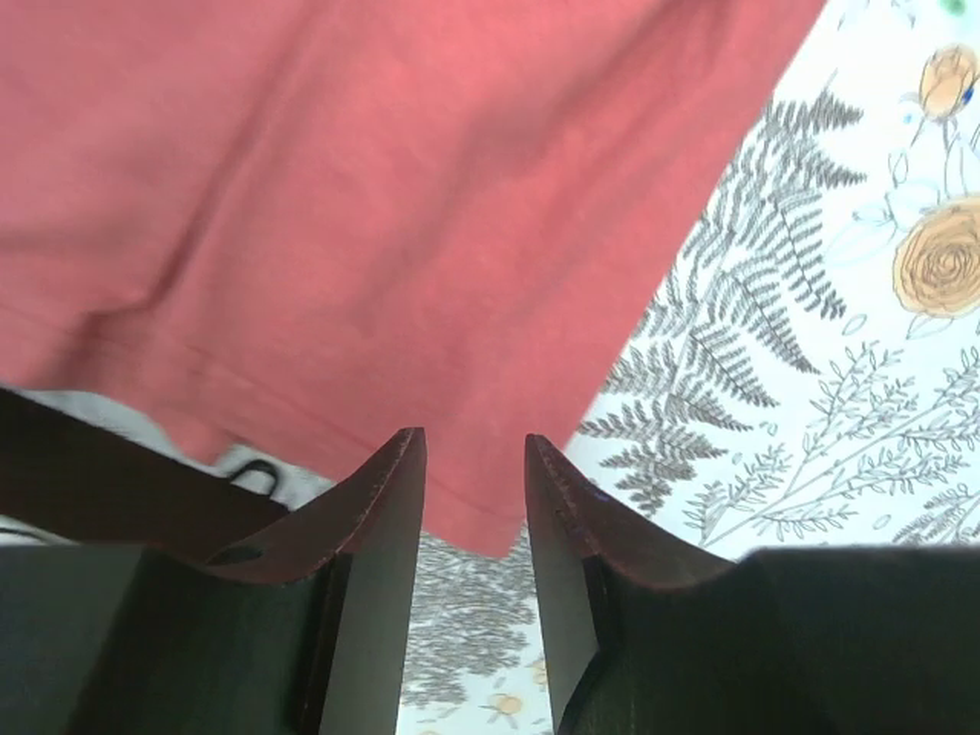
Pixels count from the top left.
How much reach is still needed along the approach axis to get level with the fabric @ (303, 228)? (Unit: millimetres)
74 millimetres from the fingertips.
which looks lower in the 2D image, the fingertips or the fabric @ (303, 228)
In the 2D image, the fingertips appear lower than the fabric @ (303, 228).
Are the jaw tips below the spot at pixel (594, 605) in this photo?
No.
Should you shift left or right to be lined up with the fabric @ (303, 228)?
That's left.
